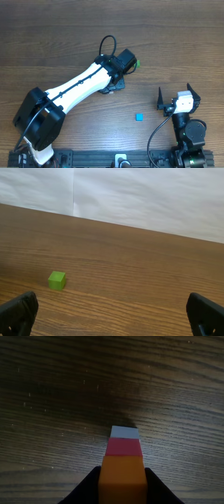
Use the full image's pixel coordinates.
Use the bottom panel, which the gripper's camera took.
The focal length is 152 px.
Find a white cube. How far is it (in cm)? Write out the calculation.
Location: (125, 432)
Edge pixels: (111, 431), (139, 433)
Apparent span = √((139 - 111)² + (433 - 431)²) = 28 px
Real span ≈ 2.6 cm
Depth = focal length × real span / apparent span = 152 × 2.6 / 28 = 14.1 cm
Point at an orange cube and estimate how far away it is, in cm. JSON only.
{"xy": [121, 478], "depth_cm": 7.6}
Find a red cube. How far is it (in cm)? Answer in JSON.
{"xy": [123, 448], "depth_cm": 10.7}
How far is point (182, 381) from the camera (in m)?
0.14
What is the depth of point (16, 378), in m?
0.14
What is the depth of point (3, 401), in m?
0.14
